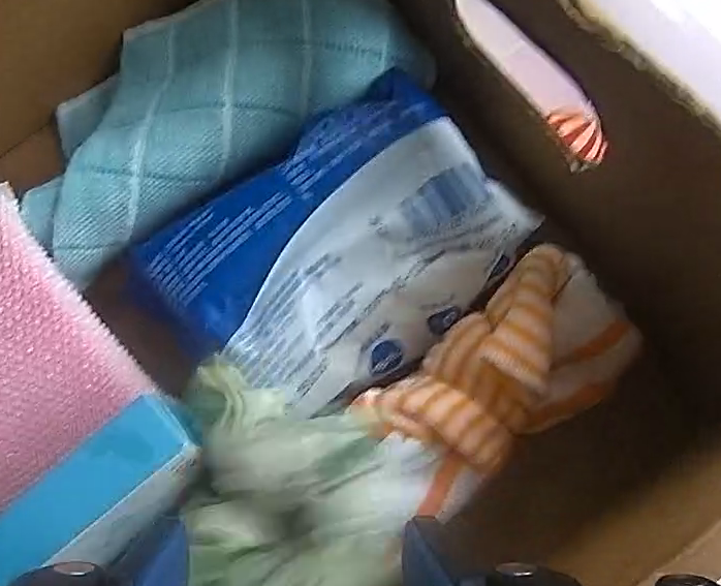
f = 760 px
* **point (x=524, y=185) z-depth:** 299mm
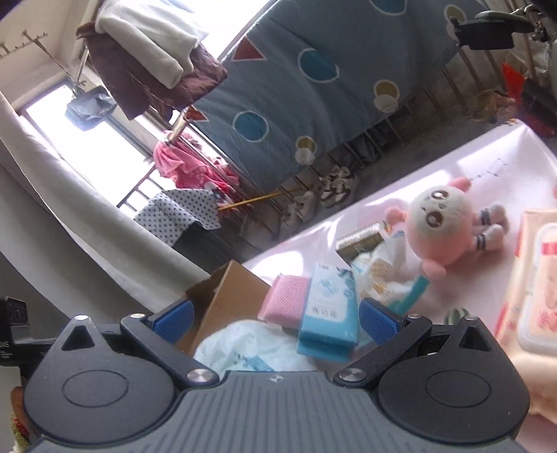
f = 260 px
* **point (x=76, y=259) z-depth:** 807mm
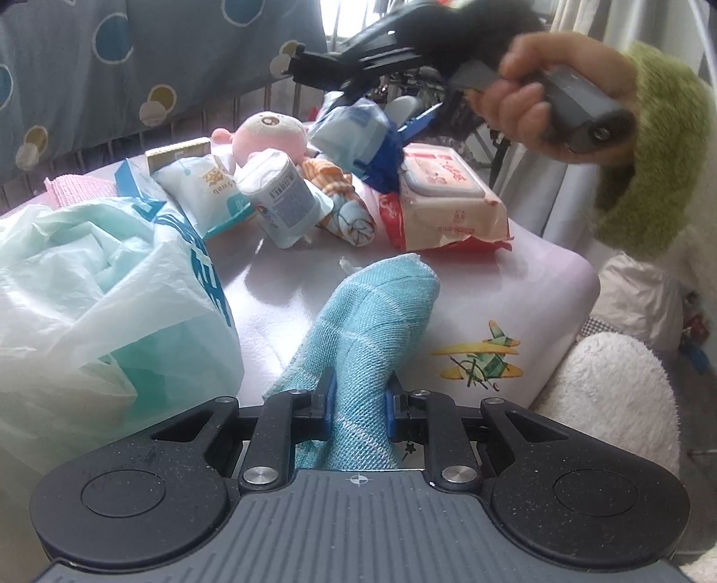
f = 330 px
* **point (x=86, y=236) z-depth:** 95mm
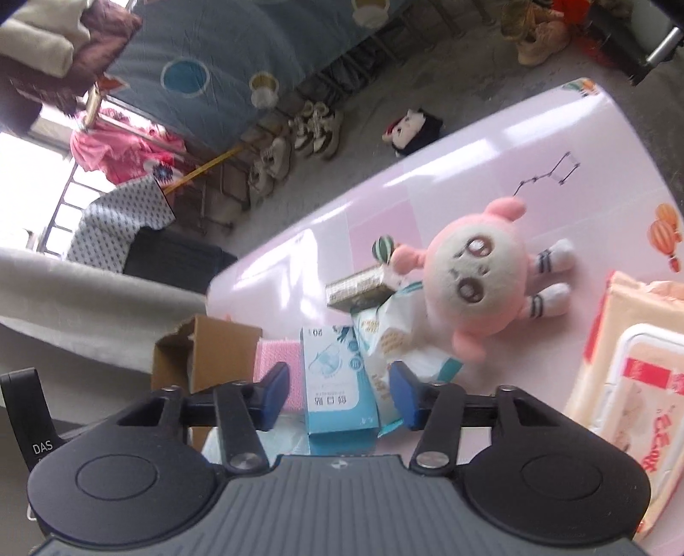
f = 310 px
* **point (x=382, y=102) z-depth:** 1088mm
